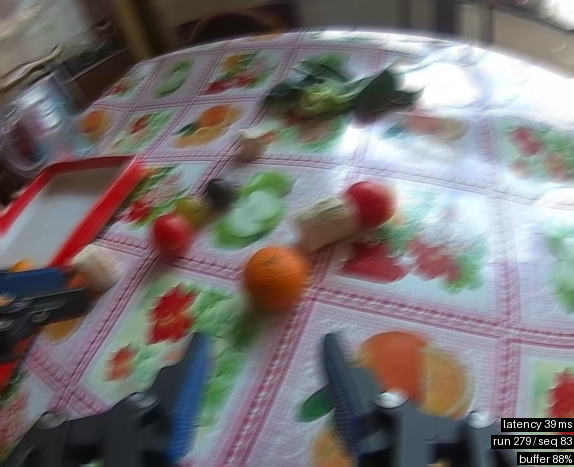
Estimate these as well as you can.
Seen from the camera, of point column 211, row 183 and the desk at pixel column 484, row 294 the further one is point column 211, row 183.
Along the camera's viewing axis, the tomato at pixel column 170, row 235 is 20 cm out.
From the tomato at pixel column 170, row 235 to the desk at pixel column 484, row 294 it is 20 cm.
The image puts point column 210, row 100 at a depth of 39 cm.
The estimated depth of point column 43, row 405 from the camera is 14 cm.
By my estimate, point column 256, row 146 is 28 cm from the camera.
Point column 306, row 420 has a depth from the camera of 13 cm.
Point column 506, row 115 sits 26 cm from the camera.
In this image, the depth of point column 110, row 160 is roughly 31 cm.
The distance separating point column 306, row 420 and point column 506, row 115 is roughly 34 cm.
